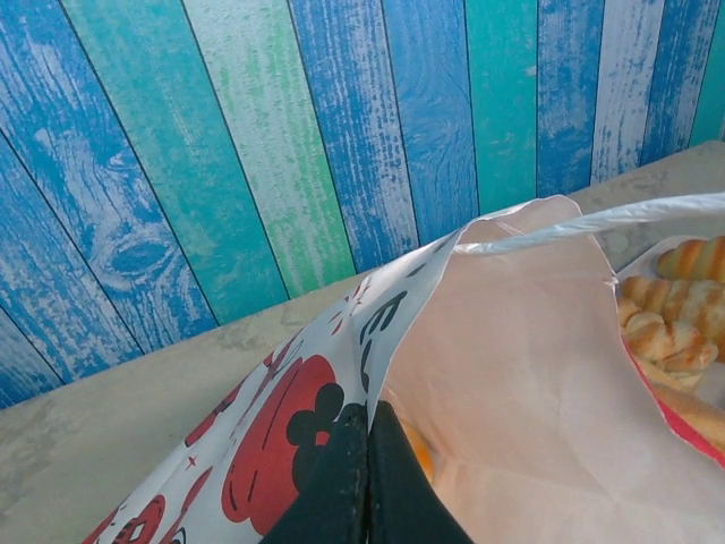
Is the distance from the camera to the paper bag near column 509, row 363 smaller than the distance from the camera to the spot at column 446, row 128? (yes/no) yes
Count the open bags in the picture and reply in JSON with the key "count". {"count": 1}
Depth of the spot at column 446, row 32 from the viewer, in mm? 488
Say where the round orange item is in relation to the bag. Inside the bag
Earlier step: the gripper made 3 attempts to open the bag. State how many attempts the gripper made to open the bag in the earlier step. 3 attempts
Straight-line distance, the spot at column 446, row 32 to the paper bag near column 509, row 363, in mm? 448
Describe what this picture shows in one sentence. A dark gripper is at an open white bag with red and black printing, with an orange item inside it, bread-like items to the right, and a blue, teal and white plank-patterned backdrop behind.
